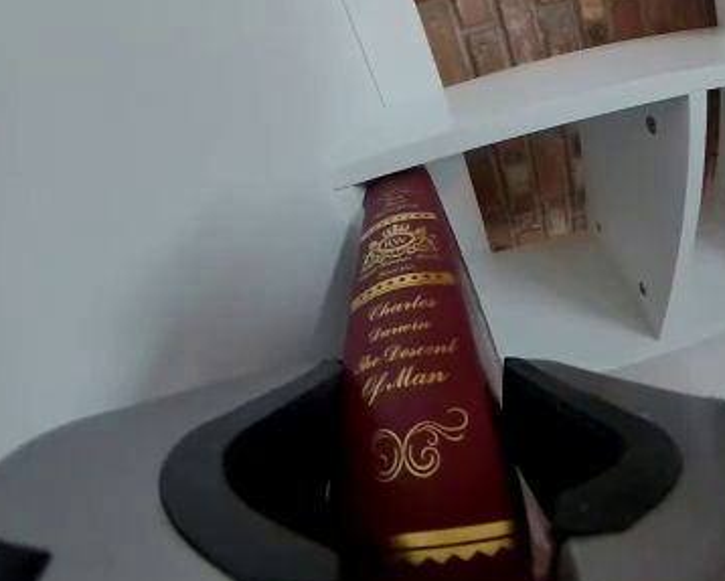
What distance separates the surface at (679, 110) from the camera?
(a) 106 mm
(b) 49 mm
(a)
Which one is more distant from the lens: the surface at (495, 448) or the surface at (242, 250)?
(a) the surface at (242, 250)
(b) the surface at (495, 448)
(a)
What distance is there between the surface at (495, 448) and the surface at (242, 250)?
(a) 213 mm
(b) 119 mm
(b)
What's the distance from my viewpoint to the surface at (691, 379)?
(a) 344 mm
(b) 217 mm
(b)
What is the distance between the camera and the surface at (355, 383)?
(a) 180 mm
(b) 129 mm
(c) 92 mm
(c)
